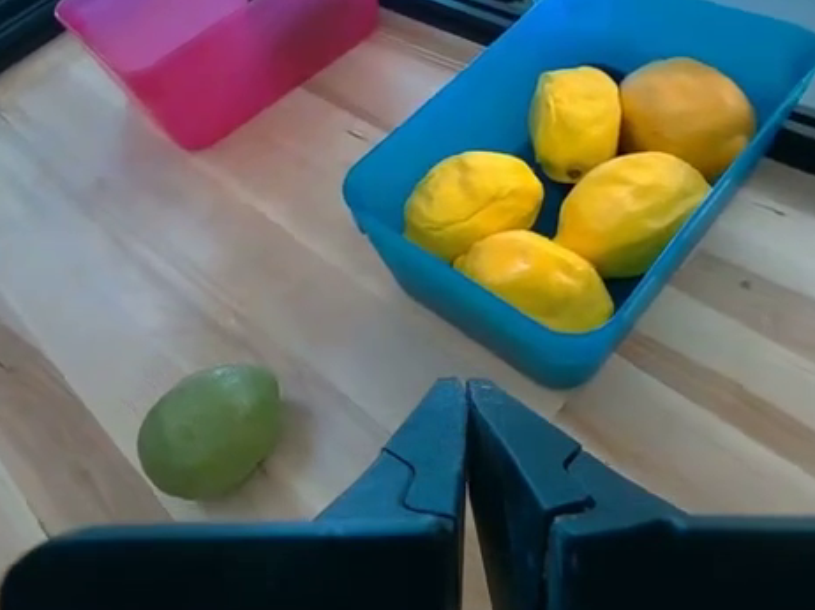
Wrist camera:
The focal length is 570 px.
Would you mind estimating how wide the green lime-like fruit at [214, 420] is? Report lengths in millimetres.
61 mm
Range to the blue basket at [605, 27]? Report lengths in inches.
12 in
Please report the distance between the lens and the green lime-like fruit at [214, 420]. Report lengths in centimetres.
22 cm
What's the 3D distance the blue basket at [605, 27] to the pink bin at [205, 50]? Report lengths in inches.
9 in
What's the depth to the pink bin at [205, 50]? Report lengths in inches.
13 in
